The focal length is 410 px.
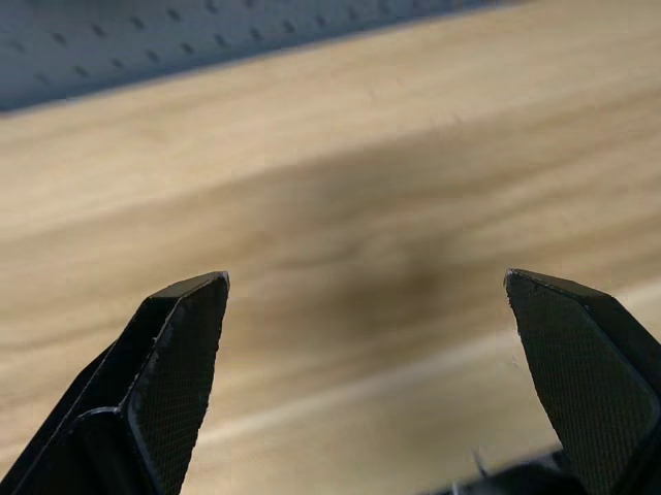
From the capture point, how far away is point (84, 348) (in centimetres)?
21.0

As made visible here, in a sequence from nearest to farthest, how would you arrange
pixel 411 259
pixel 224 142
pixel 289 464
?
pixel 289 464
pixel 411 259
pixel 224 142

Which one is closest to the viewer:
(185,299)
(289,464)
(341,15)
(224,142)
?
(185,299)

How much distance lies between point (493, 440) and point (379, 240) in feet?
0.37

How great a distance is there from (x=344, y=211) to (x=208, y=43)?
0.574 ft

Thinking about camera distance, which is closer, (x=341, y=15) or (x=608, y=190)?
(x=608, y=190)

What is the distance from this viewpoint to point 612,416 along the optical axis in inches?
2.53

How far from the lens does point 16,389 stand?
0.663 feet

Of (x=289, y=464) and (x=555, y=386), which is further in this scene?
(x=289, y=464)

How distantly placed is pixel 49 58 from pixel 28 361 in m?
0.21

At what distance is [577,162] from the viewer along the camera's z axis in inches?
9.83

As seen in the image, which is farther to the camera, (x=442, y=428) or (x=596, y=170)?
(x=596, y=170)

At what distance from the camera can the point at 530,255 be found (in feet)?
0.72

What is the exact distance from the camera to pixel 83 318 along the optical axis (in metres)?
0.22

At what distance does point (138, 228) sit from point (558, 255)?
0.785 ft

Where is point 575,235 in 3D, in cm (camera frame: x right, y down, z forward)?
(13.9, -0.7, 22.4)

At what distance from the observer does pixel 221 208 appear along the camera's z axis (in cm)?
24.5

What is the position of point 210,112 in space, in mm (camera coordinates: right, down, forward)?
(-82, -96, 288)

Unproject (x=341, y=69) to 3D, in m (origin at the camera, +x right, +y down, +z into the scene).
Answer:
(0.011, -0.135, 0.305)

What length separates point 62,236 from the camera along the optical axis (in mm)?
244

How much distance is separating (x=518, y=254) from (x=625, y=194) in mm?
82

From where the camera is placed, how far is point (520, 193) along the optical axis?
240 millimetres

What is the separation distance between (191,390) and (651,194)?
0.28 m
